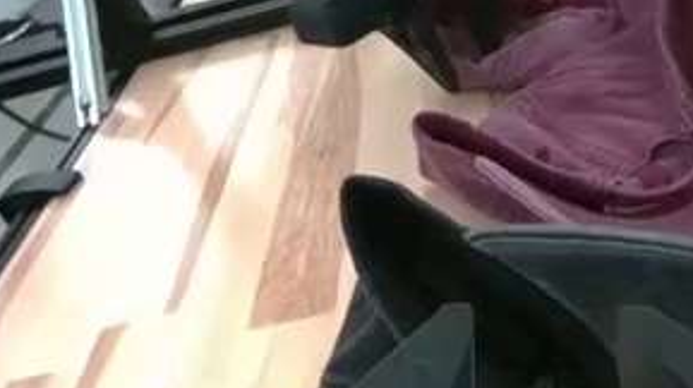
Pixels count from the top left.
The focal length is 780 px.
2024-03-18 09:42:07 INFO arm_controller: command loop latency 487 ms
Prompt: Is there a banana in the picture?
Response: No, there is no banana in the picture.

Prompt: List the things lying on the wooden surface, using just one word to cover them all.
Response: Fabrics

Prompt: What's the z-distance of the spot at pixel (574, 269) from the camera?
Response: 23.2 cm

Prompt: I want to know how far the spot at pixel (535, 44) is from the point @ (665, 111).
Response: 12.5 cm

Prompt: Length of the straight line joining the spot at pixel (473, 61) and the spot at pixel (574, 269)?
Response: 30.8 cm

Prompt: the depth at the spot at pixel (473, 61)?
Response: 51.8 cm

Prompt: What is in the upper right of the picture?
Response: A crumpled maroon cloth item

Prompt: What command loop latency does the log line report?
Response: The log line reports a command loop latency of 487 ms.

